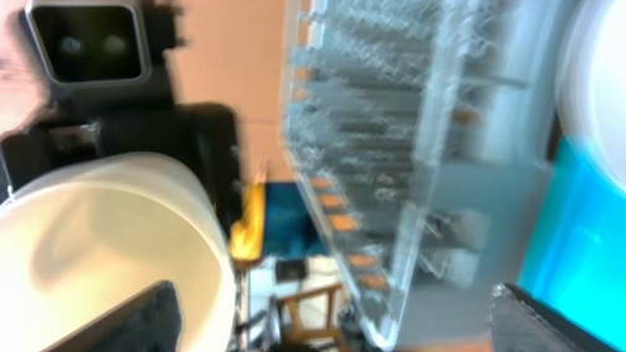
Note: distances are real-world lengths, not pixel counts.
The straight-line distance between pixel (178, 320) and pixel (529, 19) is 202 mm.
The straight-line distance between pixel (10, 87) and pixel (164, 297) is 880 mm.
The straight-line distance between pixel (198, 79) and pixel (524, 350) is 818 mm.
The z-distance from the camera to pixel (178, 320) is 98 mm.
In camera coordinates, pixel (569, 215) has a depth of 245 mm.
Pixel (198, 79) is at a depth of 814 mm.
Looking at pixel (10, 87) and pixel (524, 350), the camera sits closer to pixel (524, 350).
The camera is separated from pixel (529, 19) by 190 mm.
